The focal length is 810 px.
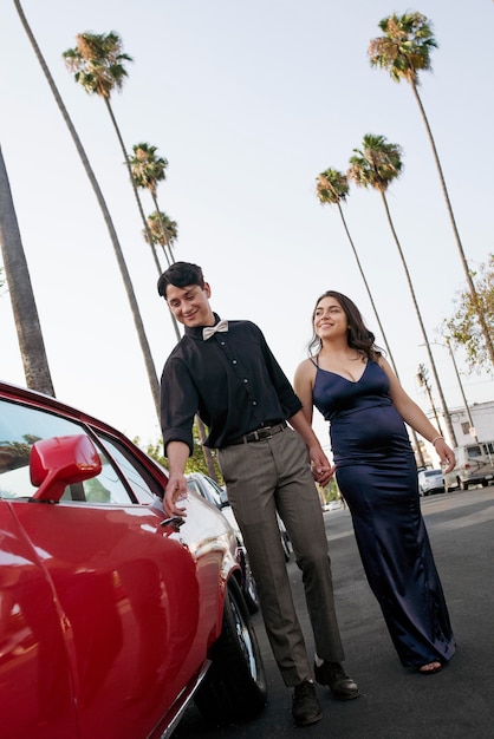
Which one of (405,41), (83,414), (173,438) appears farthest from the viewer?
(405,41)

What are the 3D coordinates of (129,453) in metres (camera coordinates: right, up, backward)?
(-0.53, -0.38, -3.62)

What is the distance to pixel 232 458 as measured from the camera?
4.06 meters

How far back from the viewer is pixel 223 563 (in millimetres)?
3828

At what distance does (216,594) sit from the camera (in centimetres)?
351

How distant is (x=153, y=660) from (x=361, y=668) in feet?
8.00

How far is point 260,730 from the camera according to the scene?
12.1ft

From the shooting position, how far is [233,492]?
13.2ft

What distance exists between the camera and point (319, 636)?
402 cm

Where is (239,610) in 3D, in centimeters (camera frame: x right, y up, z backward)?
(-4, -125, -418)

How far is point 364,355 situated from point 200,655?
2.33 meters

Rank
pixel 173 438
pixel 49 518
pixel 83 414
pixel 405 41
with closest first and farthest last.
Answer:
pixel 49 518, pixel 83 414, pixel 173 438, pixel 405 41

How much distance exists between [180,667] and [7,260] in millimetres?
8993

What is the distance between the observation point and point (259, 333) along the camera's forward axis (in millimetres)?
4461

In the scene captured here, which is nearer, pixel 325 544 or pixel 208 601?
pixel 208 601

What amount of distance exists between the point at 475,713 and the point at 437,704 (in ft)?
0.95

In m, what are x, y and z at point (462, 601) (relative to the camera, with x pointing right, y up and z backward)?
(1.53, -1.65, -5.72)

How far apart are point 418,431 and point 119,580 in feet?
10.2

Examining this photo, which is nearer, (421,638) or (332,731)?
(332,731)

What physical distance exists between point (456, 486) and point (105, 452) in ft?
120

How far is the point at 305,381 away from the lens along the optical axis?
4.86 metres

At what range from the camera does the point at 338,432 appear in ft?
15.3
